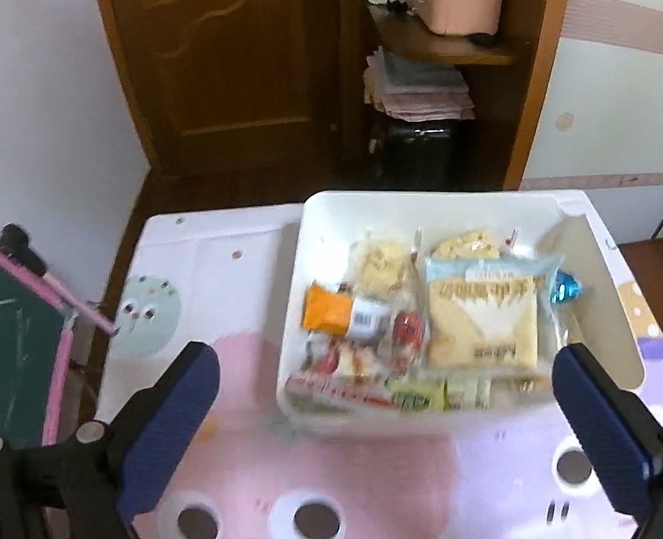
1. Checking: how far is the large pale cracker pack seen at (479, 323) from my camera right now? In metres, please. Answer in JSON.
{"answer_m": 0.357}
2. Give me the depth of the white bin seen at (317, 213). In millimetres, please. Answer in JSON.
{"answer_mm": 437}
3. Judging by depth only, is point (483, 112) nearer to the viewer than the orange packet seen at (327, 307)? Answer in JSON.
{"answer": false}
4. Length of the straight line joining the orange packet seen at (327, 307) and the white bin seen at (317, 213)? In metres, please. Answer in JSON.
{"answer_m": 0.108}
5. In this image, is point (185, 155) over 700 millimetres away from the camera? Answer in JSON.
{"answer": true}
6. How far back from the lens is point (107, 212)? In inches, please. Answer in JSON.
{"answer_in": 50.0}
